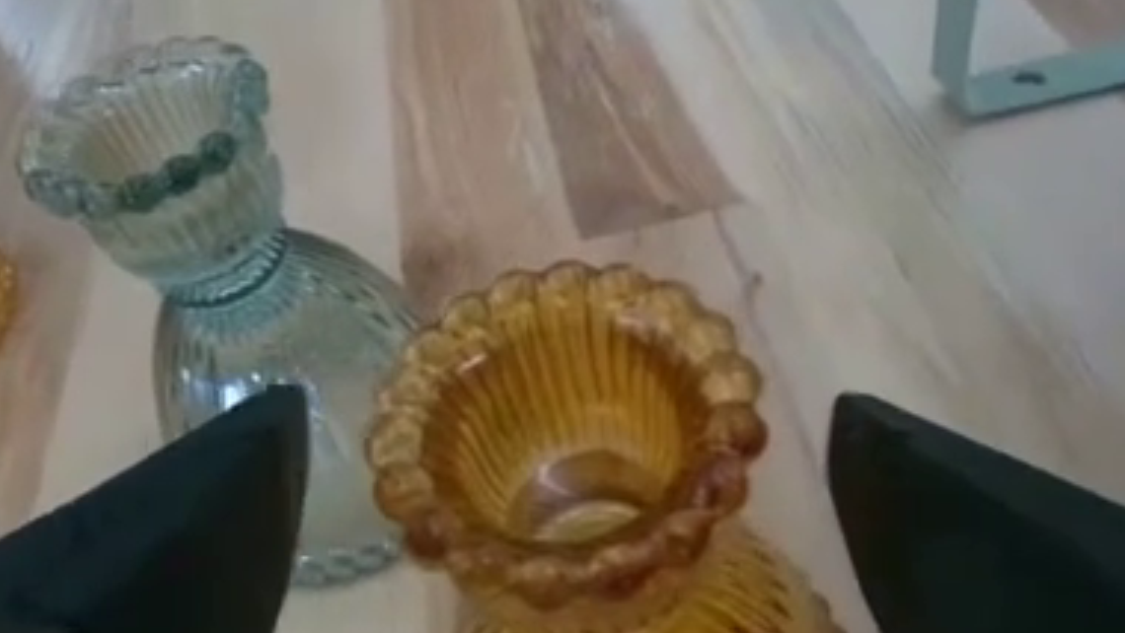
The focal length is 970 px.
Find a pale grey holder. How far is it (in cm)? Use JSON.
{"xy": [220, 276], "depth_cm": 15.3}
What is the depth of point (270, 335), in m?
0.165
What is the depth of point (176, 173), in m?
0.135
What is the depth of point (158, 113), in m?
0.141
